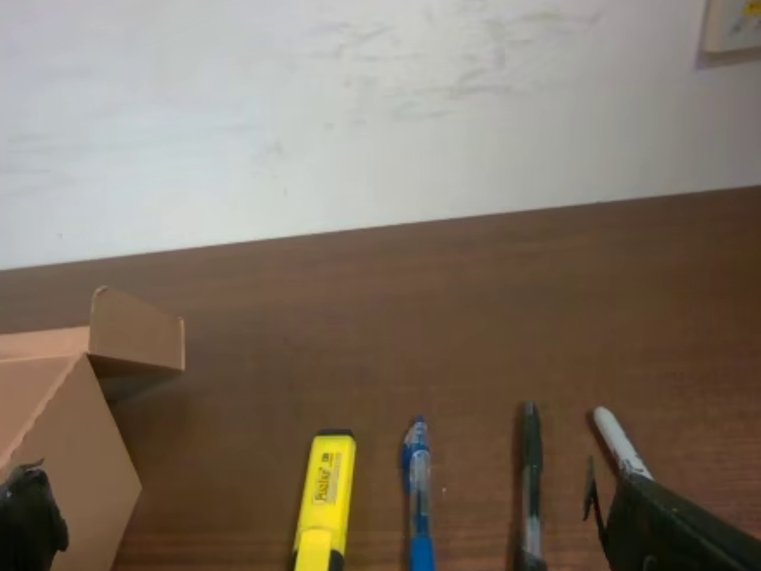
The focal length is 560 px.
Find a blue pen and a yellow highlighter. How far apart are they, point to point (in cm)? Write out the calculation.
Blue pen: pixel (417, 452), depth ~ 31.6 cm
Yellow highlighter: pixel (329, 478), depth ~ 30.2 cm
Gap across the image ~ 5.0 cm
Depth gap = 31.6 - 30.2 = 1.4 cm
Straight-line distance = sqrt(gap across the image**2 + depth gap**2) = sqrt(5.0**2 + 1.4**2) = 5.2 cm
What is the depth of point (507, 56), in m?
0.54
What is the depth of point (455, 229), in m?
0.59
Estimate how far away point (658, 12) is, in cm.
51.5
